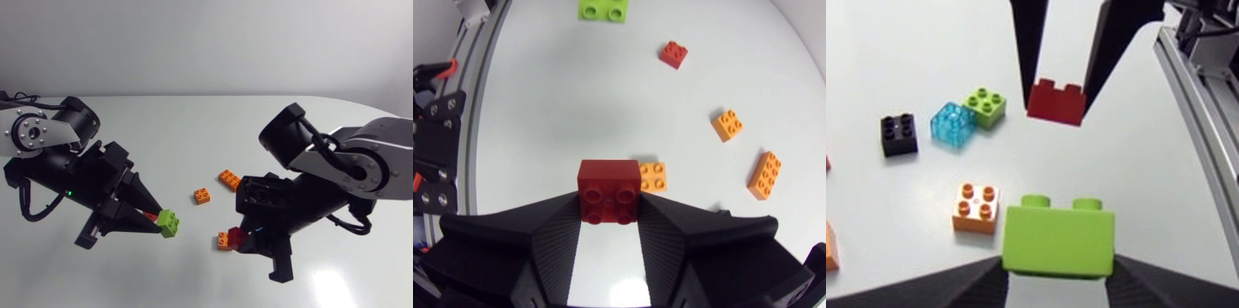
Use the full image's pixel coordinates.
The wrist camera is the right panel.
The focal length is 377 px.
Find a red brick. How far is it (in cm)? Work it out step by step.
Location: (1057, 100)
Endpoints: (1031, 97), (1083, 107)
Apparent size = √((1083 - 1031)² + (107 - 97)²) = 53 px
Real size ≈ 3.0 cm
Distance from the camera = focal length · real size / apparent size = 377 · 3.0 / 53 = 21.3 cm
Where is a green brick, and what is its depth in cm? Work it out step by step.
Location: (1059, 239)
Endpoints: (1002, 233), (1113, 242)
Apparent size = √((1113 - 1002)² + (242 - 233)²) = 111 px
Real size ≈ 3.3 cm
Distance from the camera = focal length · real size / apparent size = 377 · 3.3 / 111 = 11.2 cm
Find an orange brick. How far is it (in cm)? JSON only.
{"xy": [975, 206], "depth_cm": 27.1}
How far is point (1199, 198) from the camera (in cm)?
33.5
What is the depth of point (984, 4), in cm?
53.7
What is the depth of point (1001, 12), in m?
0.52
